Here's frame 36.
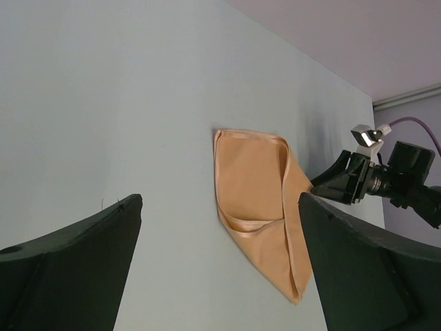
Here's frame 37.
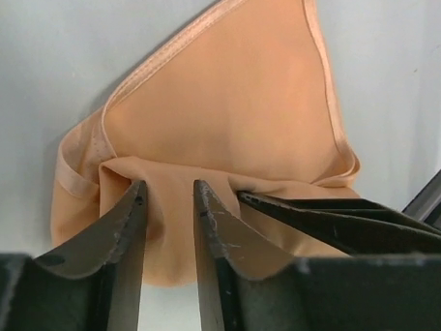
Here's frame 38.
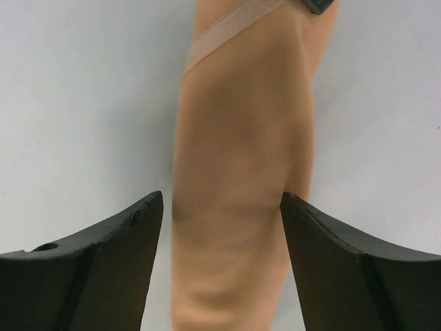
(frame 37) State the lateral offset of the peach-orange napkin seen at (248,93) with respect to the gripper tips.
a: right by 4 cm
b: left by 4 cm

a: right by 4 cm

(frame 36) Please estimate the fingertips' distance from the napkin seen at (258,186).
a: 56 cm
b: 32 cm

b: 32 cm

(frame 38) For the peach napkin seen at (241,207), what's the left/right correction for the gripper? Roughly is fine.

Right by 1 cm.

